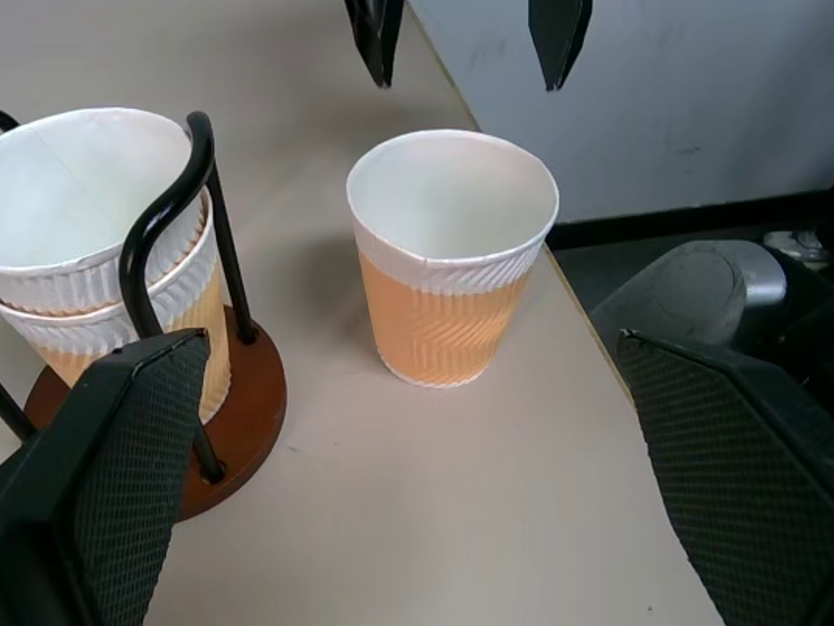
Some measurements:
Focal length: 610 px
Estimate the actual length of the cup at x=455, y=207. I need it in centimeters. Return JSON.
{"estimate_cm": 9.7}
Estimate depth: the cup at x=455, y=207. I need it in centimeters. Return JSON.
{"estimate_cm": 25.5}
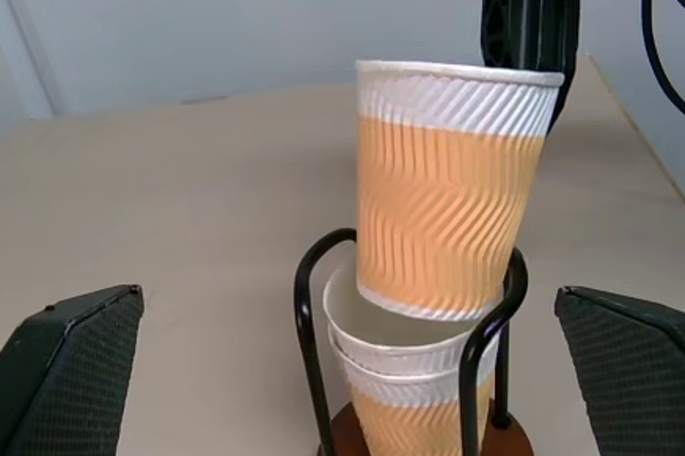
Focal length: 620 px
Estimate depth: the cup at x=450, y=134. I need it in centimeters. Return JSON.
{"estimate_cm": 19.2}
